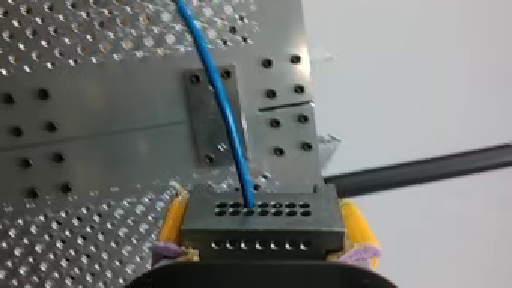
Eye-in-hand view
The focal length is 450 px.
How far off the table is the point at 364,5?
0.0 cm

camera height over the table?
45.4 cm

